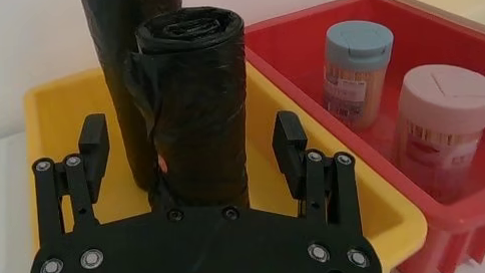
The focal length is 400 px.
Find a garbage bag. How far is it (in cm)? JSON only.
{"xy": [187, 72], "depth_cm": 16.3}
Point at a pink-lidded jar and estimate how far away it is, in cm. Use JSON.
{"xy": [445, 103], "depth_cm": 23.0}
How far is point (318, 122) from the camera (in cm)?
25.1
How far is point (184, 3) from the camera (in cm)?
41.0
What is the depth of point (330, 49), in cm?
31.3
